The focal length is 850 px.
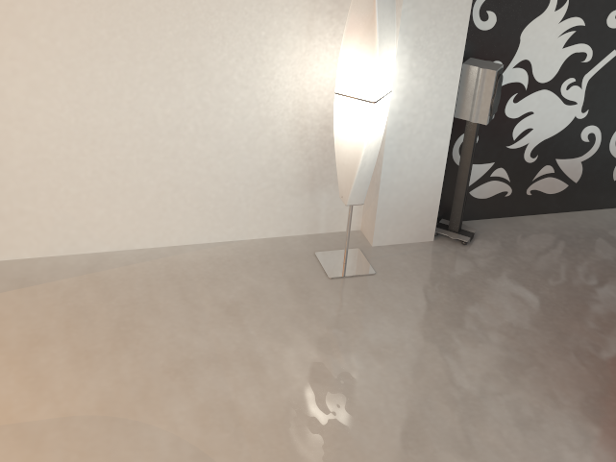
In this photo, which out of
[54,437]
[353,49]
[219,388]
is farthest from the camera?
[353,49]

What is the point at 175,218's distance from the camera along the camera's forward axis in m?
4.87

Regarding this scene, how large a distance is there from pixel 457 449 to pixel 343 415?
51cm

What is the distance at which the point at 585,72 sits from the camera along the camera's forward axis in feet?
17.1

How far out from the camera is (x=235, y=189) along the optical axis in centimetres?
489

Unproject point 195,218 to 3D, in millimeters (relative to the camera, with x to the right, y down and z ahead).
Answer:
(-651, -73, 4914)

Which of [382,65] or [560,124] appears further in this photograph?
[560,124]

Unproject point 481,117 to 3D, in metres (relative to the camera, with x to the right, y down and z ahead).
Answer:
(0.98, -0.64, 4.84)

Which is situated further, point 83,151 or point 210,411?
point 83,151

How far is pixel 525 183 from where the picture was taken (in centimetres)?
550

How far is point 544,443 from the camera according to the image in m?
3.79

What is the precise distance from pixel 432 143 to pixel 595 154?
1303mm

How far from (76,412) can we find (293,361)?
3.40 feet

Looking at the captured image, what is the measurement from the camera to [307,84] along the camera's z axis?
4.70 m

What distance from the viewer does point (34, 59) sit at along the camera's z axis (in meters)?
4.18

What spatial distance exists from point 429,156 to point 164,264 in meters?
1.63

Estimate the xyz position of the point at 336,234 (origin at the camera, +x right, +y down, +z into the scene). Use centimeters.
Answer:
(17, 2, 522)

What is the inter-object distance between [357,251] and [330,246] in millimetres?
164

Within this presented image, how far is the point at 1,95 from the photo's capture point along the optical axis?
13.9 feet

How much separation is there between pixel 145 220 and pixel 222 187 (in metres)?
0.47

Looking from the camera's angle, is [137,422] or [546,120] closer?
[137,422]

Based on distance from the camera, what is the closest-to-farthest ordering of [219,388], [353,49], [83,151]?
[219,388] < [353,49] < [83,151]

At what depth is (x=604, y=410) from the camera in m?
4.01
